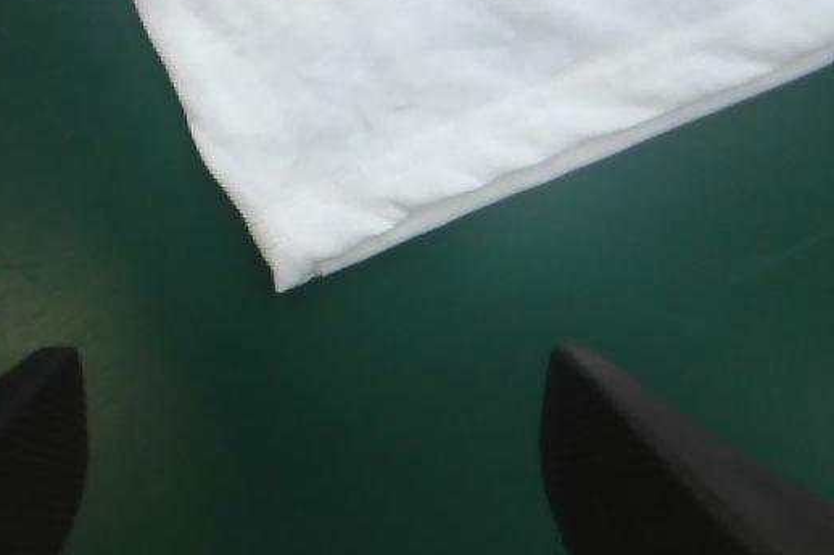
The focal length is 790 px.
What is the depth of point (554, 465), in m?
0.115
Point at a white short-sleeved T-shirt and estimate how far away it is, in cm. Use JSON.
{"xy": [480, 26], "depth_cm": 20.8}
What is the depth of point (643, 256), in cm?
21.8
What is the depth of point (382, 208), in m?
0.211
